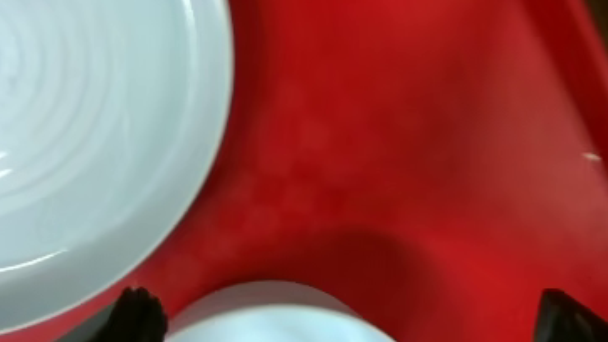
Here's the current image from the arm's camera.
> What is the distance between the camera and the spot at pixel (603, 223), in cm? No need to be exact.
around 24 centimeters
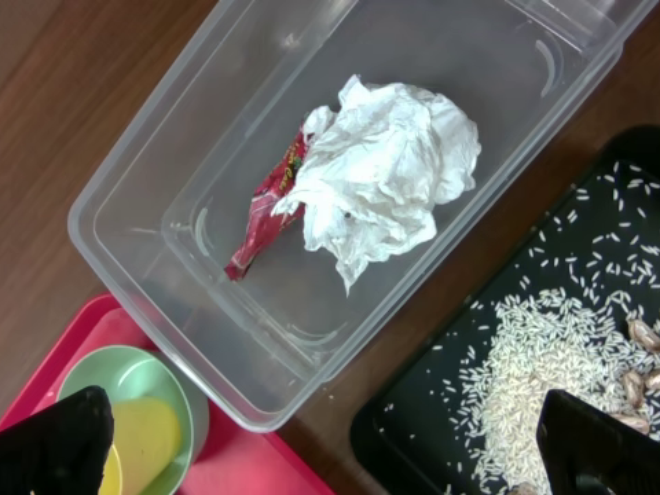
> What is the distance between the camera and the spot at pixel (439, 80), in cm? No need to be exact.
around 32 centimeters
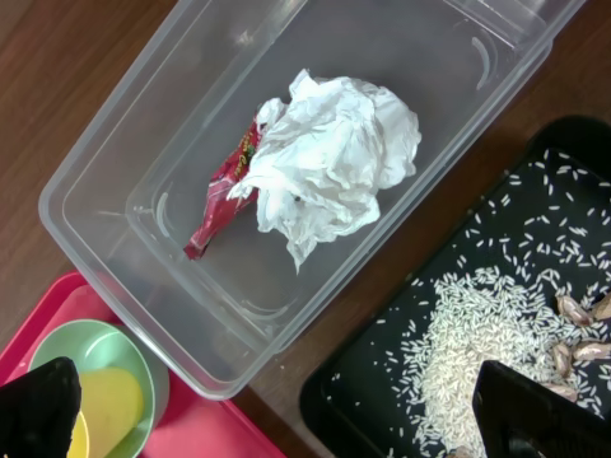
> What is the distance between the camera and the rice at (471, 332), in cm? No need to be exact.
around 30 centimeters
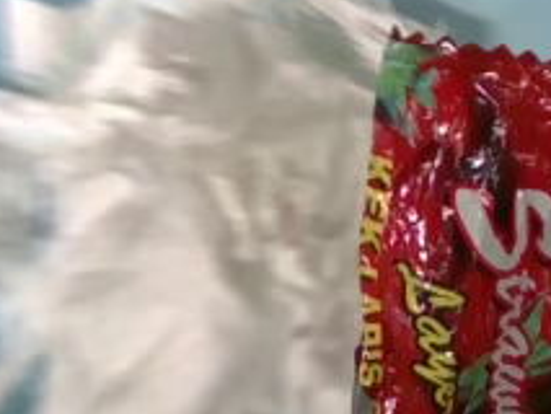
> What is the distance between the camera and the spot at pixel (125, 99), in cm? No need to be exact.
around 18 centimeters
